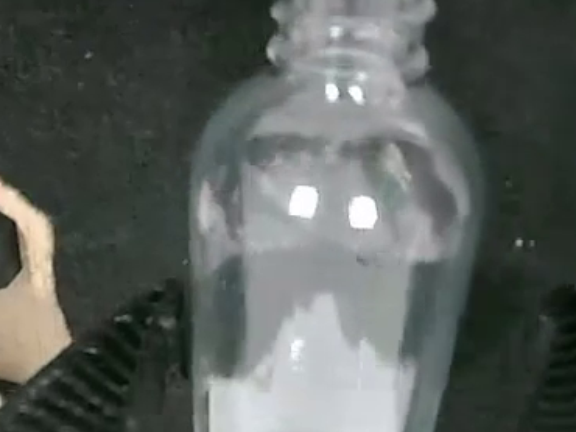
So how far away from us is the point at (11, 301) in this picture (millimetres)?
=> around 166 mm
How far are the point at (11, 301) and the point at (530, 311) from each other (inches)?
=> around 4.6 in
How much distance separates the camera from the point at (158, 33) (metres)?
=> around 0.117 m
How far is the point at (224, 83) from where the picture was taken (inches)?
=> around 4.7 in
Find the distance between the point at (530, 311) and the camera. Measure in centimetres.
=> around 13.7 cm
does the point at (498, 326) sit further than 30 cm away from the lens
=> nope
